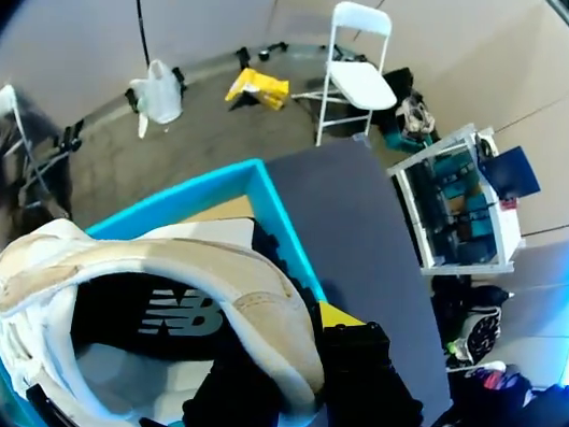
> Which lies at the greater depth: the spot at <202, 182> or the spot at <447, 103>? Reply in plain English.
Farther: the spot at <447, 103>
> I'd like the distance from the camera to the spot at <431, 271>. I need it in mm. Reply in plain English.
It's 1277 mm away.
> dist the spot at <483, 242> to the spot at <447, 103> (mm)? Reply in plain English.
I'd say 1271 mm.
